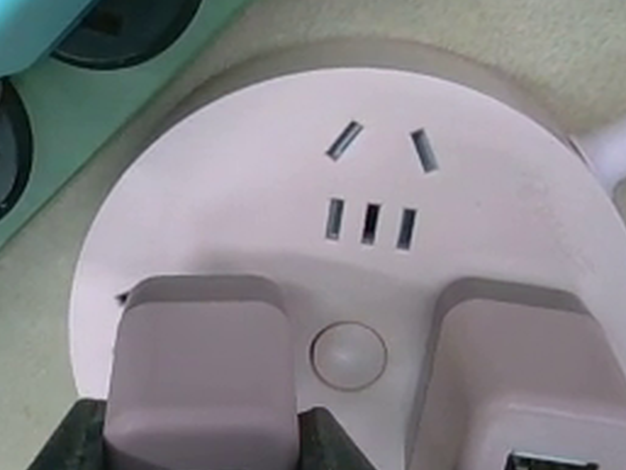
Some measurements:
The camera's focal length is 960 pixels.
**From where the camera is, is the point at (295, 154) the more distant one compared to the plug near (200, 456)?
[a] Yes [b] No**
a

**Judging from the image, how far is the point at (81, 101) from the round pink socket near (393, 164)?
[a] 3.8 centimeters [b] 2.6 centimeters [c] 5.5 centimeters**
c

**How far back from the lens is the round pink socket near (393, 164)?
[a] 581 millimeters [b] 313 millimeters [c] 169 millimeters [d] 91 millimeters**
c

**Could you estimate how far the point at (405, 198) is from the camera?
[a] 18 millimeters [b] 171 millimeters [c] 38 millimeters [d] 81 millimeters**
b

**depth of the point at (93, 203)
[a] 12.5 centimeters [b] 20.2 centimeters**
b

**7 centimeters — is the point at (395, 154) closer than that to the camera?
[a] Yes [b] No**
b

